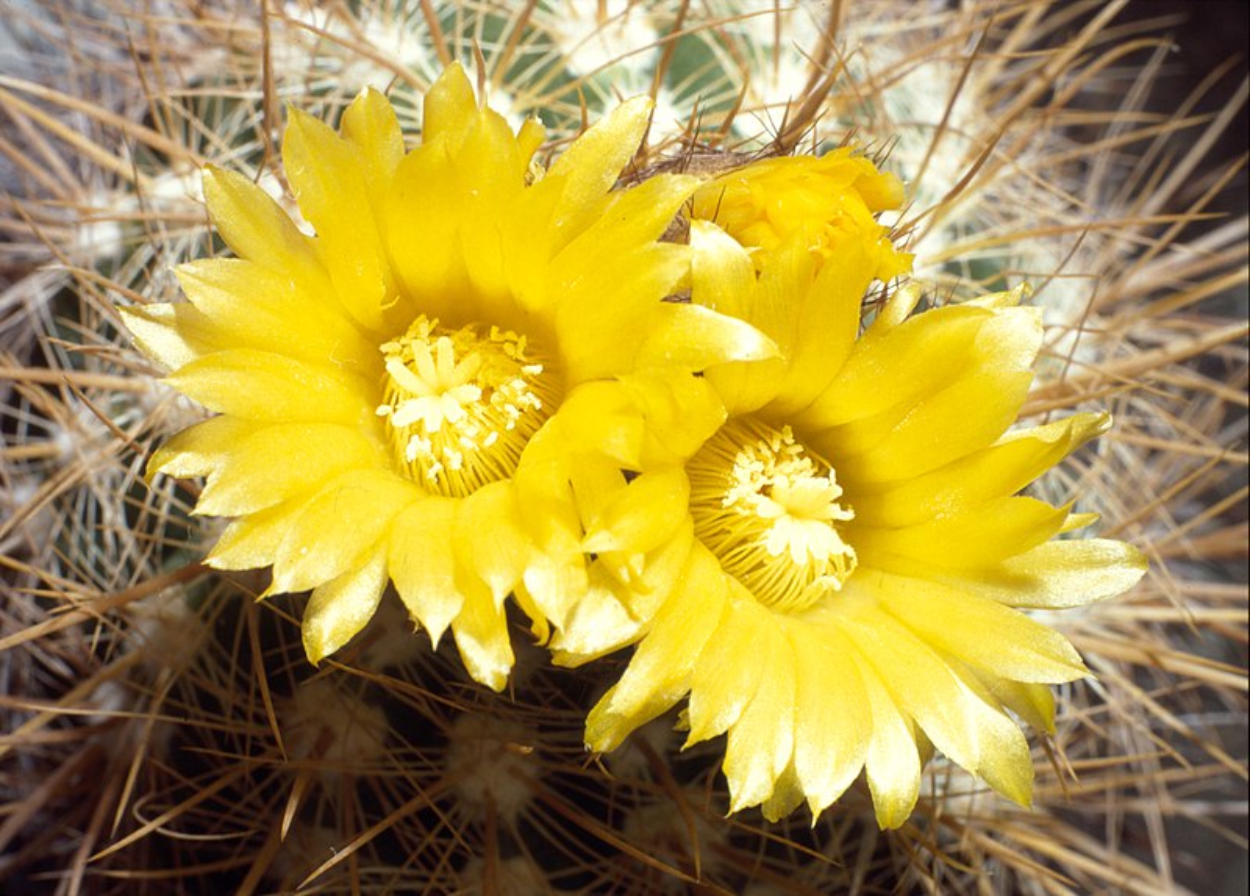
- 3D distance between the yellow petal near (x=977, y=474) and the yellow flower near (x=414, y=357): 2.3 inches
- the yellow flower near (x=414, y=357) physical width: 2.4 inches
- the yellow petal near (x=977, y=474) depth: 7.8 inches
